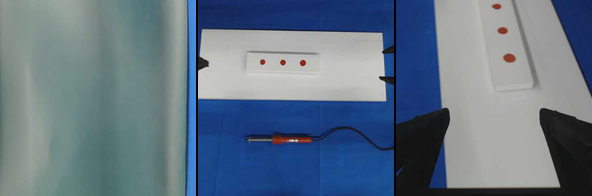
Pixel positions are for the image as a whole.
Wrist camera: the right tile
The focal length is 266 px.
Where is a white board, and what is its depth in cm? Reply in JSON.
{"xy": [490, 142], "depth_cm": 34.8}
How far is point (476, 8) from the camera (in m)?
0.491
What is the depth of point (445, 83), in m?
0.400
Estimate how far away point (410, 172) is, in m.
0.118
